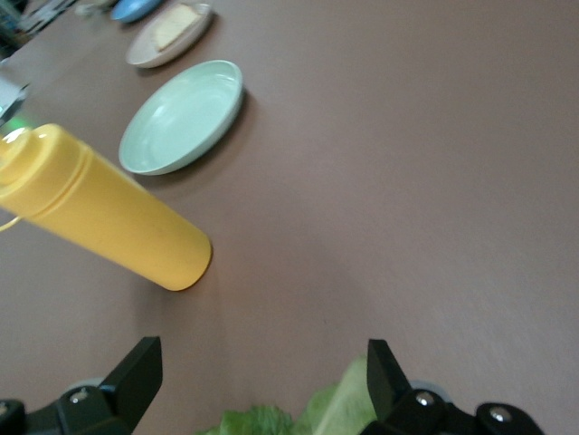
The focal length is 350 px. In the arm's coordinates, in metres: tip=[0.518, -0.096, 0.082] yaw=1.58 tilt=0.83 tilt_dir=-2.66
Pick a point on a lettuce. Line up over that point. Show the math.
Lettuce: pixel (344, 411)
Going straight down, the gripper lands at: (334, 376)
Error right in the image ≈ 0.015 m
Error up in the image ≈ -0.024 m
Image right, in the arm's axes = (cos(yaw), sin(yaw)) = (cos(1.58), sin(1.58)) = (-0.009, 1.000)
Image up, in the arm's axes = (-sin(yaw), cos(yaw)) = (-1.000, -0.009)
Move = error right × image right + error up × image up = 0.015 × (-0.009, 1.000) + (-0.024) × (-1.000, -0.009) = (0.024, 0.015) m
Goal = tip + move = (0.518, -0.096) + (0.024, 0.015) = (0.542, -0.081) m
Length of the move = √(0.024² + 0.015²) = 0.028 m
Lined up before the move (within 0.02 m)? 0.028 ≥ 0.02, so no
